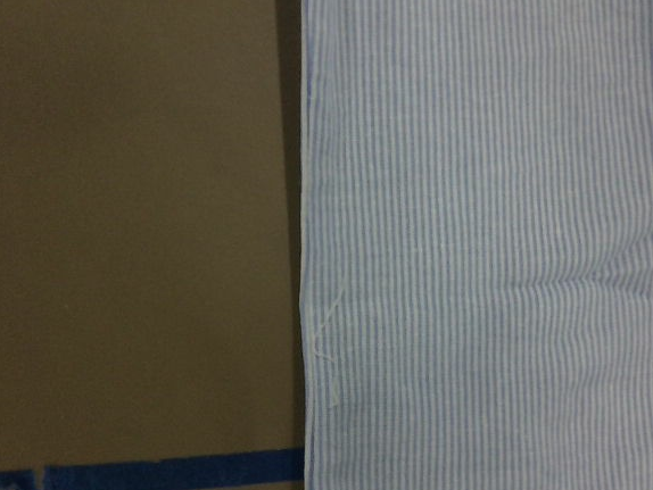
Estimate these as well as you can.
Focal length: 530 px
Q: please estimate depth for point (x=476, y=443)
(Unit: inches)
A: 6.8 inches
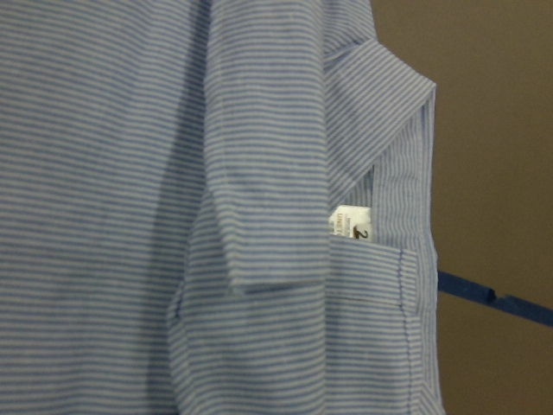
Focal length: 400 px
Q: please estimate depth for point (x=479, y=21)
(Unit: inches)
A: 9.0 inches
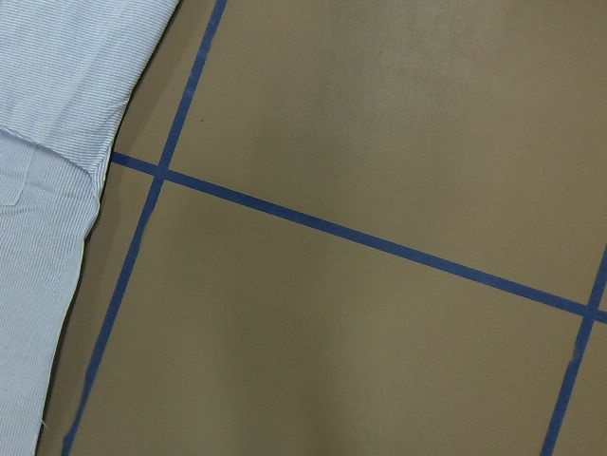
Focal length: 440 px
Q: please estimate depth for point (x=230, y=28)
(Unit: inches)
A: 16.0 inches
